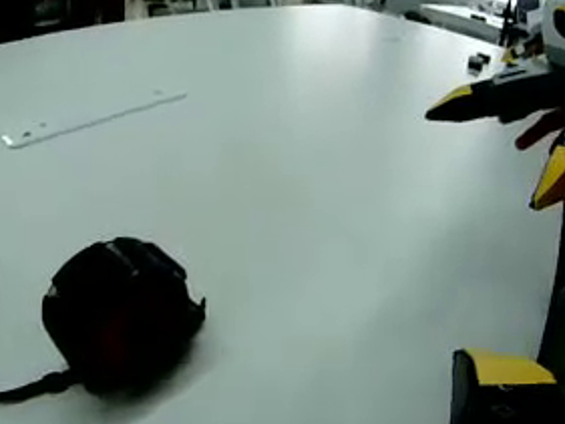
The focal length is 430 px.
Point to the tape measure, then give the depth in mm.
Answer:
(123, 314), 201 mm

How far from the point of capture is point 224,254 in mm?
350

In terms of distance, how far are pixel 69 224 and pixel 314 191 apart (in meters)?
0.25

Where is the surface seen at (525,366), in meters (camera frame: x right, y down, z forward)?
(0.063, 0.041, 0.091)

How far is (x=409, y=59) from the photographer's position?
105.0cm

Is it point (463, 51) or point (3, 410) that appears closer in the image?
point (3, 410)

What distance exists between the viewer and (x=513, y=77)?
1.022ft

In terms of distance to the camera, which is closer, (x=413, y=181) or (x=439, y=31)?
(x=413, y=181)

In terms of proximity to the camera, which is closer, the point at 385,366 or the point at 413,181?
the point at 385,366

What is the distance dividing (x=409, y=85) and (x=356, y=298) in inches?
25.17

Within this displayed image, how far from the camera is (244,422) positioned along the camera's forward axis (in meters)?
0.23

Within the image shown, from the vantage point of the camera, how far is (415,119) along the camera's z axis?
666 millimetres

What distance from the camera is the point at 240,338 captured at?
0.924ft

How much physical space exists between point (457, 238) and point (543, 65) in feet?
0.61

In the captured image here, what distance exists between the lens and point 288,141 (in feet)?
1.77

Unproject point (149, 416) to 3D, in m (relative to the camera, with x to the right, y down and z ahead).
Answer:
(-0.072, 0.123, 0.221)

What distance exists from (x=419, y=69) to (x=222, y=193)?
75.0 centimetres

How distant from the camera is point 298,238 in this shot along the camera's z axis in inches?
14.94
